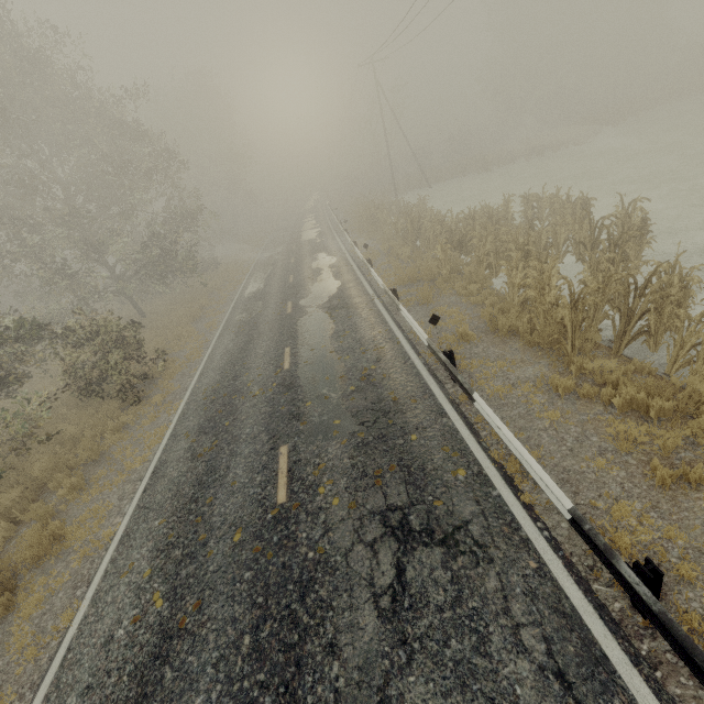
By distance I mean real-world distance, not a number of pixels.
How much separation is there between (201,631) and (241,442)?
12.9 ft

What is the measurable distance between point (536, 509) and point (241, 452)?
5991 mm

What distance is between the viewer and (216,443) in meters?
8.72

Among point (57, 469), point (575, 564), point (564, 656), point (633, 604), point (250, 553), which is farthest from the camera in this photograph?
point (57, 469)

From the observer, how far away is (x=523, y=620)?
3.99 m

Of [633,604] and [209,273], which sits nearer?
[633,604]

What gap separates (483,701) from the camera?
3.52 metres

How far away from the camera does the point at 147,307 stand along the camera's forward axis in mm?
26438

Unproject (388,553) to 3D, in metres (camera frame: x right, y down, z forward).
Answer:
(0.53, 2.90, 5.05)

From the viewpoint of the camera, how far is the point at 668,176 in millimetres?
17781

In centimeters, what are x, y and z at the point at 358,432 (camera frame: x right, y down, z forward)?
(13, 171, 745)

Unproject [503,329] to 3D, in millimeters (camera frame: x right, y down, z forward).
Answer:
(4022, -600, 9359)

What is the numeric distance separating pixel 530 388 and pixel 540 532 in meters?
3.25

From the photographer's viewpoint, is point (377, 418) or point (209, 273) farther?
point (209, 273)

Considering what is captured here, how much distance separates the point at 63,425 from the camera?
492 inches

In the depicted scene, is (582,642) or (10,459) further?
(10,459)

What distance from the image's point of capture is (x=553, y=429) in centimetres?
632

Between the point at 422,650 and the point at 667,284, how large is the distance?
8.28m

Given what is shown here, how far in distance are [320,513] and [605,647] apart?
3.94 meters

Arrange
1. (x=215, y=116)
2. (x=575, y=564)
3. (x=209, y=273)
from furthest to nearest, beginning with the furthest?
(x=215, y=116)
(x=209, y=273)
(x=575, y=564)

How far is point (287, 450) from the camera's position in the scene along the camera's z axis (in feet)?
25.0
